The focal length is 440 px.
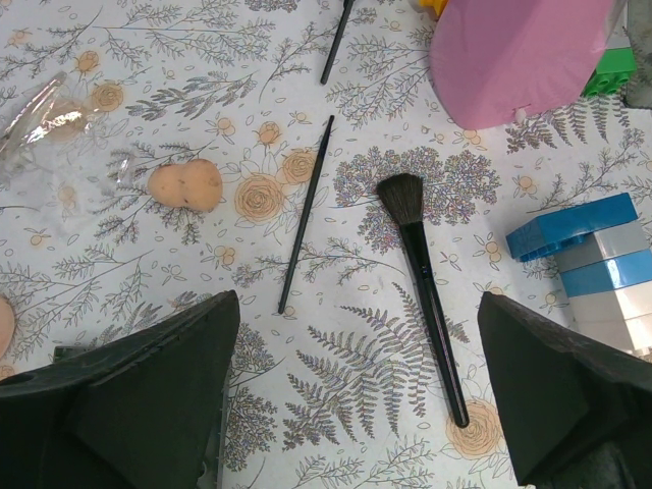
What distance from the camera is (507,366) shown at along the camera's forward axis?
116mm

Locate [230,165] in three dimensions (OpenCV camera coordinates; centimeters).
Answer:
(-7.6, -6.4, 36.2)

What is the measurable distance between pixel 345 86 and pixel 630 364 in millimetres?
331

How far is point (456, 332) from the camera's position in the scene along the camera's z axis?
0.320 meters

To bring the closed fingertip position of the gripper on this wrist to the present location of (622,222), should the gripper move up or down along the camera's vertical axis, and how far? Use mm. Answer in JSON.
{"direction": "up", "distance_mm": 34}

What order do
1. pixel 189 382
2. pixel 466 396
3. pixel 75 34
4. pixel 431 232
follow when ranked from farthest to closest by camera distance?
pixel 75 34
pixel 431 232
pixel 466 396
pixel 189 382

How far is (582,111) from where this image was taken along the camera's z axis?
346 millimetres

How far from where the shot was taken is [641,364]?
80 mm

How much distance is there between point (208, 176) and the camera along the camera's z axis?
1.074 ft

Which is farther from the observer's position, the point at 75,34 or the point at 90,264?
the point at 75,34

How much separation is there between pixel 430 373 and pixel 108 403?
0.895ft

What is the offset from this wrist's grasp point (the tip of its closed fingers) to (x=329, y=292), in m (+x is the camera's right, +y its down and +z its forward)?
(-0.007, 0.016, 0.186)

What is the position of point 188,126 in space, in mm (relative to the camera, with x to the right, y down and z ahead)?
(-112, -97, 372)

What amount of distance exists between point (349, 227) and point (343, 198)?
2.5cm

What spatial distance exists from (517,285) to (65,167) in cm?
37.3

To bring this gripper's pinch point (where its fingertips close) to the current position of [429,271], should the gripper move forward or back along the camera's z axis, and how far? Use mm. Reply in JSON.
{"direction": "forward", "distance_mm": 173}

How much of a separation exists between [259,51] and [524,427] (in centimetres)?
36.4

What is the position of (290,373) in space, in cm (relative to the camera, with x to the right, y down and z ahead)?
(-2.5, 9.5, 32.5)

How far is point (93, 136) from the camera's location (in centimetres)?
37.8

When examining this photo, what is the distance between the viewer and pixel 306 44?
37.9 centimetres

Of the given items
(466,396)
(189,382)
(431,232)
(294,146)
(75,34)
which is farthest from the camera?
(75,34)

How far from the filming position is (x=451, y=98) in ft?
1.107

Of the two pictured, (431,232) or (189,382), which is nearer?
(189,382)

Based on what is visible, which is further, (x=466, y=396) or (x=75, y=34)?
(x=75, y=34)

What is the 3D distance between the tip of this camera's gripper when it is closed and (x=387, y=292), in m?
0.186

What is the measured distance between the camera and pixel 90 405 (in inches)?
2.86

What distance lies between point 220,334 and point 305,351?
200 millimetres
